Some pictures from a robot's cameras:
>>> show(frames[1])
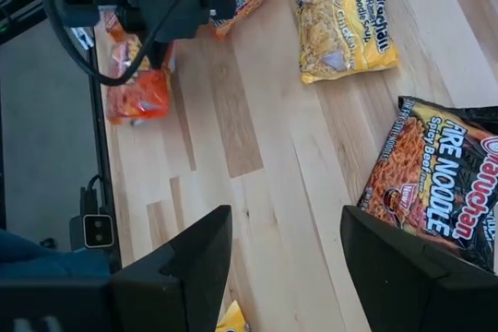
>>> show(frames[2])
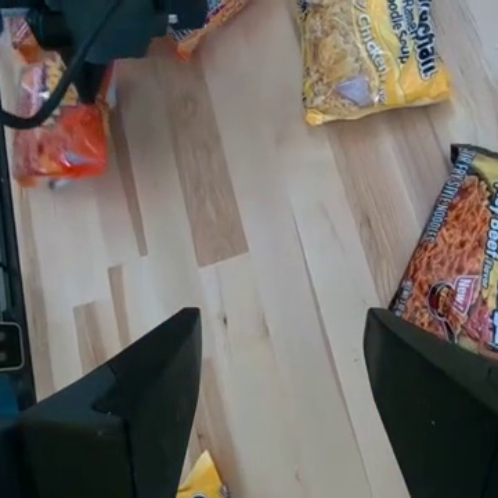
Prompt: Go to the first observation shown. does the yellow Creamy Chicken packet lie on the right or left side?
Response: right

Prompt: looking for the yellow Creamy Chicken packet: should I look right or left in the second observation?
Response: right

